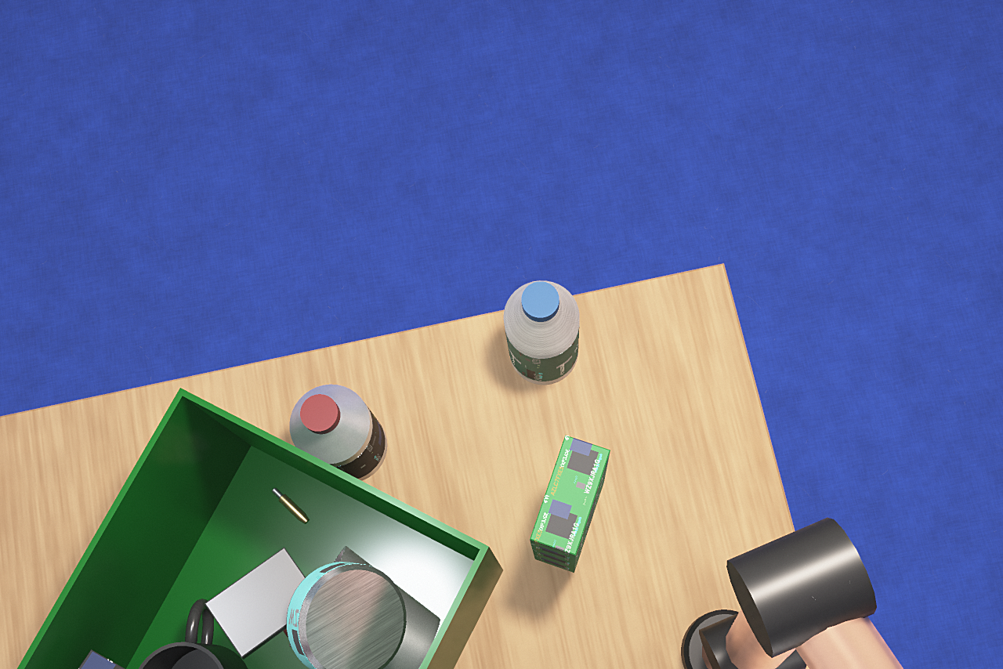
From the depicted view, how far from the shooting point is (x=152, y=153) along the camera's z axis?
84.06 inches

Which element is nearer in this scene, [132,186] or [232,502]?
[232,502]

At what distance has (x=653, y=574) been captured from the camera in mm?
1121

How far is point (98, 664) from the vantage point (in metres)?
0.969

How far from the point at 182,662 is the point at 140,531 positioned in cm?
17.3

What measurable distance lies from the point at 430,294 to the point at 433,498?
0.927 meters

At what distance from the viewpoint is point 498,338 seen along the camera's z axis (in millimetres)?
1183

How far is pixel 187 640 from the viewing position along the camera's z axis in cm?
105.2

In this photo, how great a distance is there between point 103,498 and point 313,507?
0.636ft

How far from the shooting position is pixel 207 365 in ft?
6.683

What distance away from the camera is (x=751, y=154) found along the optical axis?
2.083 m

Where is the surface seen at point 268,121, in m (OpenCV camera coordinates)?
(-0.389, -0.355, 2.140)

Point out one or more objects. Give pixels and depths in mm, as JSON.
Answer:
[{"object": "bottle", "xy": [542, 331], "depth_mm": 1036}, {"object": "plug", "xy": [291, 506], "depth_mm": 1140}]

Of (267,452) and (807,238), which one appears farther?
(807,238)

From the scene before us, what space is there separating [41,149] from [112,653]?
51.26 inches

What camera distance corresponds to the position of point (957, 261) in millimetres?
2021

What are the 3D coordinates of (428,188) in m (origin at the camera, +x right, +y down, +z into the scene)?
(-0.120, -0.239, 2.096)

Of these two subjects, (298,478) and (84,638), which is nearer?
(84,638)
